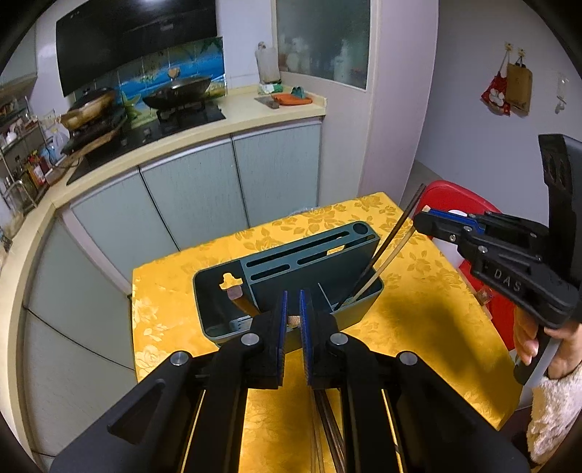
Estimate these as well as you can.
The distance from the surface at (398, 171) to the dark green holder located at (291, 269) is 0.847 meters.
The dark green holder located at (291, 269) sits 0.225 meters from the camera.
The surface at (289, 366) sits 0.302 meters from the camera.
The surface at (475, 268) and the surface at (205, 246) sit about 0.466 meters from each other.
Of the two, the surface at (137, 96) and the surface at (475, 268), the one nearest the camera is the surface at (475, 268).
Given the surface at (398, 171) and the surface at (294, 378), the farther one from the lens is the surface at (398, 171).
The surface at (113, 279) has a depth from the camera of 0.910 meters.
